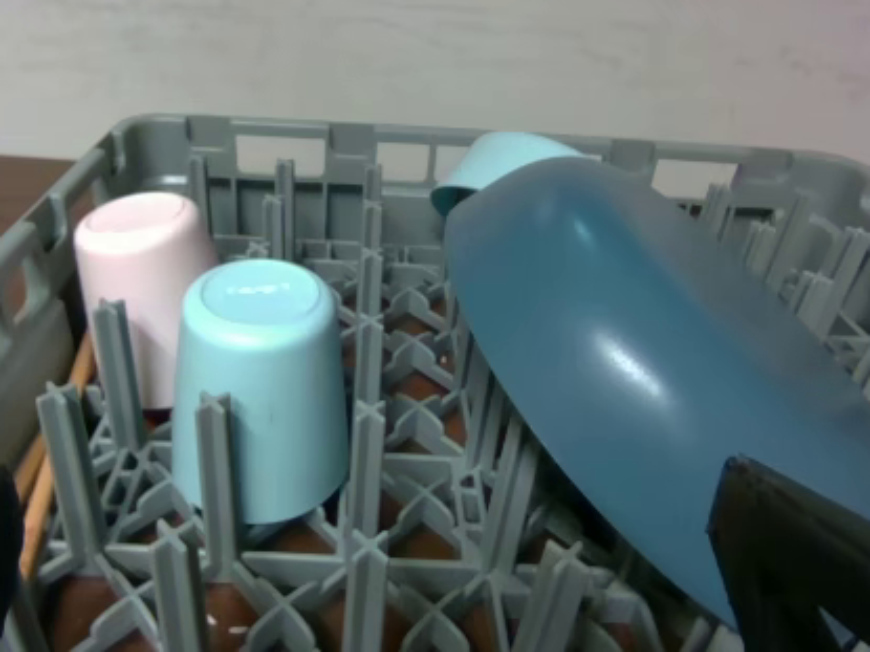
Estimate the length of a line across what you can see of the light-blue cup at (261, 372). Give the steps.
Physical size ≈ 10.1 cm
Edges: (261, 261), (261, 523)
Size in the image = 523 - 261 = 262 px
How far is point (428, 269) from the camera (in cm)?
45.9
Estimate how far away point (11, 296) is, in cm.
32.5
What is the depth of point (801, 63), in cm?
55.8
